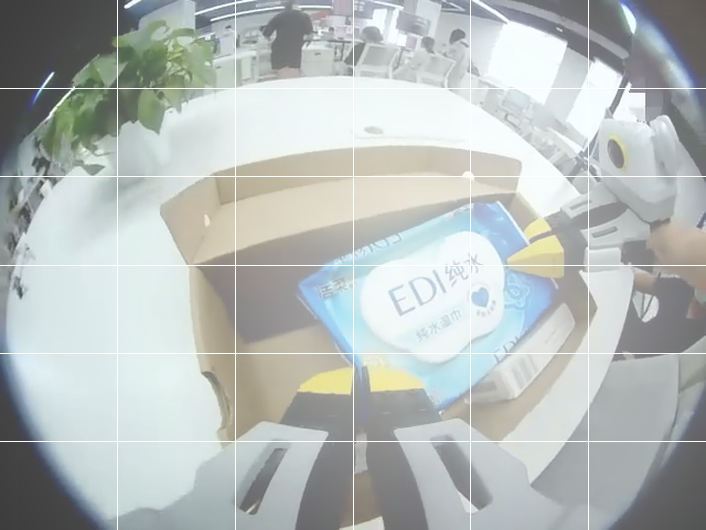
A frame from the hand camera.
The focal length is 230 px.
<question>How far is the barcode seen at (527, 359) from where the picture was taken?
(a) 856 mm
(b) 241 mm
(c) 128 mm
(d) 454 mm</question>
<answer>c</answer>
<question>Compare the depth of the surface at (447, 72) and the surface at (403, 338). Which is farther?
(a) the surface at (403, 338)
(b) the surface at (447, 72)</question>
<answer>b</answer>
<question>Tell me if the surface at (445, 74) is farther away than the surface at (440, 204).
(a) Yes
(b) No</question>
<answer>a</answer>
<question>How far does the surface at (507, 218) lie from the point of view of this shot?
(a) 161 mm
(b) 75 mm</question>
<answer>a</answer>
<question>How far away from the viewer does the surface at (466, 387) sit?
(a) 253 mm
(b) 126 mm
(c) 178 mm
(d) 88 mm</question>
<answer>b</answer>
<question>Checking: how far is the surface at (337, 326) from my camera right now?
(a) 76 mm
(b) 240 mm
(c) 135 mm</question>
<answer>c</answer>
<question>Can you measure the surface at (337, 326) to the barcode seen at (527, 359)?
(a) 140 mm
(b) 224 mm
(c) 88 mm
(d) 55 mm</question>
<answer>a</answer>
